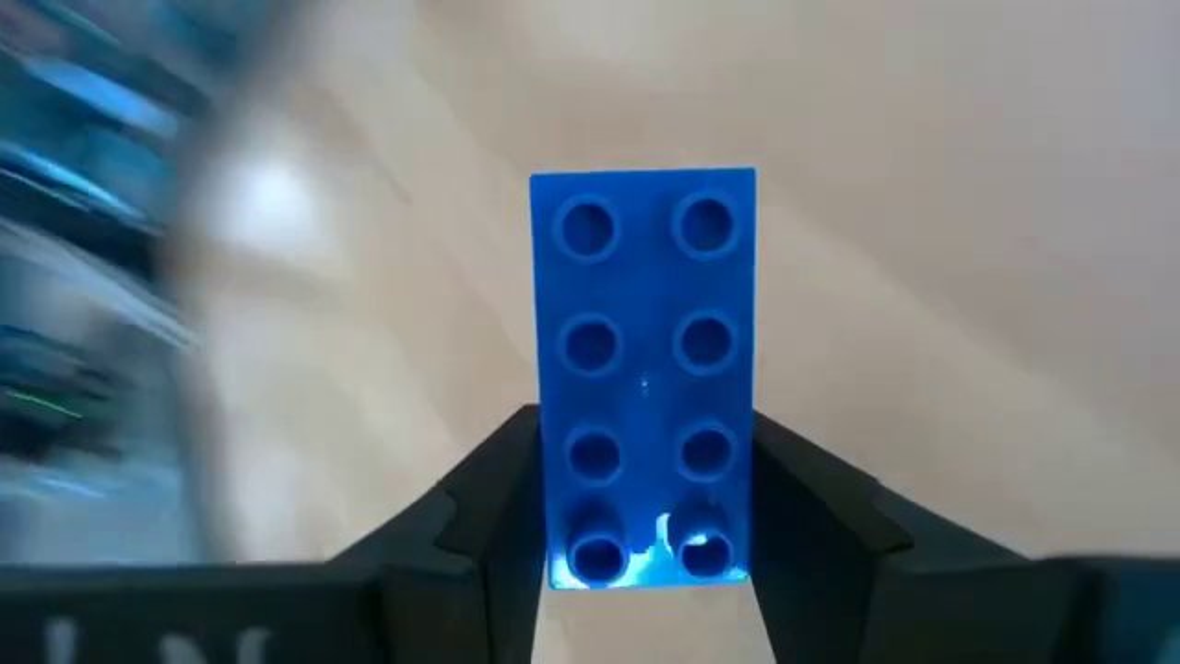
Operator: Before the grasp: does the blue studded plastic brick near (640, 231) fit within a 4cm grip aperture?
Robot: Yes.
